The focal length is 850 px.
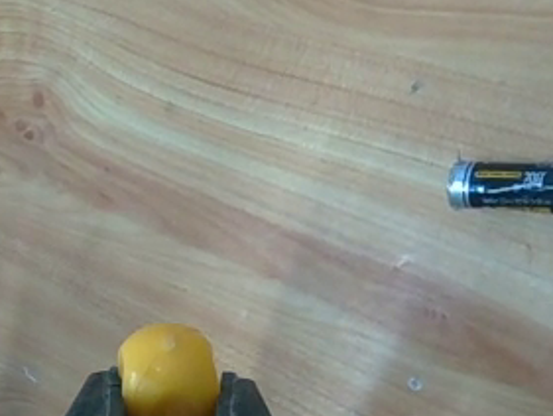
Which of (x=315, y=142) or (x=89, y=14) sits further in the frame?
(x=89, y=14)

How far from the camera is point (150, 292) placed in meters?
0.230

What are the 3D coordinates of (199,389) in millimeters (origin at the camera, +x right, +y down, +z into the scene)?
(-12, 27, 125)

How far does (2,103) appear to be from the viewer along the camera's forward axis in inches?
10.57

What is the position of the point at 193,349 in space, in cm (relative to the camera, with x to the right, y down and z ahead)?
(-1.3, 2.2, 12.7)

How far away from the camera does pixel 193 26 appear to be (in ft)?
0.750

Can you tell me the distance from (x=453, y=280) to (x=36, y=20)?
155 millimetres

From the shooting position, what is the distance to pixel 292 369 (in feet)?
0.670

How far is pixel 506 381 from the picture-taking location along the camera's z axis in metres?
0.178

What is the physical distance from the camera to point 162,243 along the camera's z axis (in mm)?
229

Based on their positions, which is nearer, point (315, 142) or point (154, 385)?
point (154, 385)

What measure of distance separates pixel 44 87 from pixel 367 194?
0.379 ft

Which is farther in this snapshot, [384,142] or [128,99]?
[128,99]

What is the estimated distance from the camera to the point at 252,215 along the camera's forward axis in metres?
0.214

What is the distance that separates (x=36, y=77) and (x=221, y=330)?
4.09 inches

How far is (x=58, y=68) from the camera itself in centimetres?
25.6

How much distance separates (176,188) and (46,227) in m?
0.052

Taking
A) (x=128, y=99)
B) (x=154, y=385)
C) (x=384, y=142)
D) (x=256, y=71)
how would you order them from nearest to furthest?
1. (x=154, y=385)
2. (x=384, y=142)
3. (x=256, y=71)
4. (x=128, y=99)

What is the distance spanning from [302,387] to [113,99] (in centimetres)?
9.9

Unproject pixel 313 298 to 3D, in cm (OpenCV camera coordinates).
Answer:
(0.8, 2.2, 20.3)

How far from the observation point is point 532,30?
0.182 meters

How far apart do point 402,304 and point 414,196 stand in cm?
2.4

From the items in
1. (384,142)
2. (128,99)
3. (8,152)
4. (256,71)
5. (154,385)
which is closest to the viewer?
(154,385)
